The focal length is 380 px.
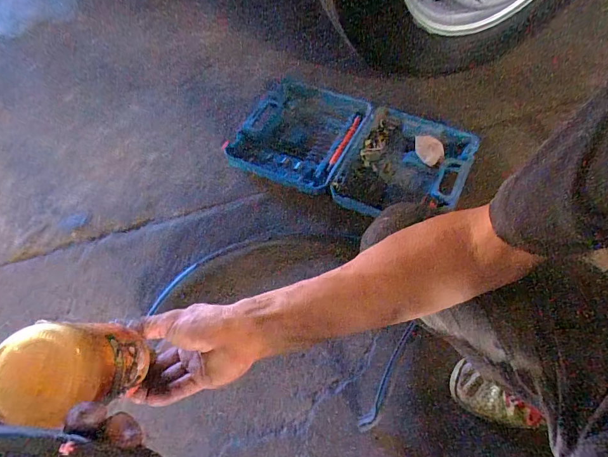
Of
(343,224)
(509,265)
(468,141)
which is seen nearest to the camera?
(509,265)

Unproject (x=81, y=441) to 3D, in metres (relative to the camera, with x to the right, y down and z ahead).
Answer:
(-0.124, 0.119, 0.215)

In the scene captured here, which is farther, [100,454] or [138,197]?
[138,197]

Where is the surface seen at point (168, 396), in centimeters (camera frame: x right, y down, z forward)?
(-12.6, 15.7, 35.7)

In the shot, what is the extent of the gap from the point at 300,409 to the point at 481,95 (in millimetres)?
903

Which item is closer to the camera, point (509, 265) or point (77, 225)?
point (509, 265)

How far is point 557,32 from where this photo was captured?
0.903 m

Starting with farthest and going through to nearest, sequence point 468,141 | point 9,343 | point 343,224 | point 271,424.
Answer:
point 468,141
point 343,224
point 271,424
point 9,343

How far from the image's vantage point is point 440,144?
799 mm

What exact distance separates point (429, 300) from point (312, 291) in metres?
0.106

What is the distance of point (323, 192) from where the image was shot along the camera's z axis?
754mm

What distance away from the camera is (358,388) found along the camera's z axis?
59.8 centimetres

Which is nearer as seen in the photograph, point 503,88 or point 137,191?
point 137,191

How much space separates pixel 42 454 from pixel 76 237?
65.0 centimetres

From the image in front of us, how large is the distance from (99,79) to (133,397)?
2.820 ft

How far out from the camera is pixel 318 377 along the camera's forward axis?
24.15 inches

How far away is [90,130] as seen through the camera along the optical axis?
0.890 meters

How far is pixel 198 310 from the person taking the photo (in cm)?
35.9

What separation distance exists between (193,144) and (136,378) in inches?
26.54

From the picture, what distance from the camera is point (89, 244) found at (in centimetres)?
75.0

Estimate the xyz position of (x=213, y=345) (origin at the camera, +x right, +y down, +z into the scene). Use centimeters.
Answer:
(-8.0, 10.5, 34.2)

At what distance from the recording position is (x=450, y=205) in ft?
2.477

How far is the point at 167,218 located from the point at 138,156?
0.226m
